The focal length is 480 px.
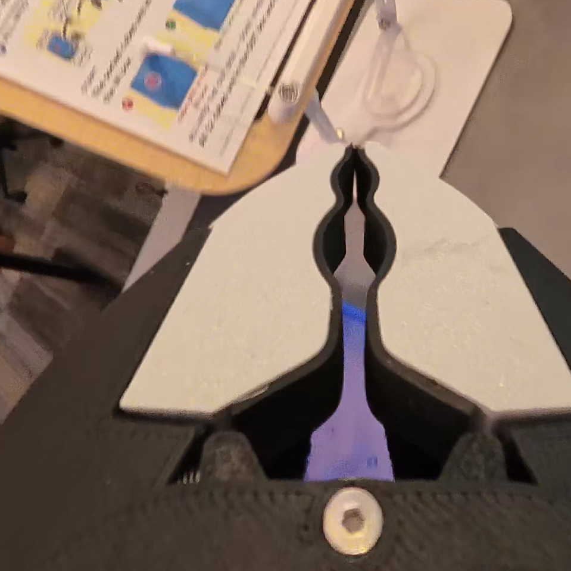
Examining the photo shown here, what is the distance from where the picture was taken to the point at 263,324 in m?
0.08

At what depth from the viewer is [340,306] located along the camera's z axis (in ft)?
0.26

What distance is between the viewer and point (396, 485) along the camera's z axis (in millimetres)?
56

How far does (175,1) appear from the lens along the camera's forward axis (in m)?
0.28

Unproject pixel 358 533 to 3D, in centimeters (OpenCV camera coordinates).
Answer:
(0.9, 2.6, 5.8)

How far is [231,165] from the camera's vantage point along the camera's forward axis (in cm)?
29.9

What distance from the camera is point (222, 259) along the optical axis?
0.09 meters

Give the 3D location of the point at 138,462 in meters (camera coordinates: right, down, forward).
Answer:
(-0.017, 0.020, 0.066)

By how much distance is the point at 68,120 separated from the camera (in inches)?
11.46

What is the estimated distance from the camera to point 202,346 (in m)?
0.08

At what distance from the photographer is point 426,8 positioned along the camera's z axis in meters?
0.43
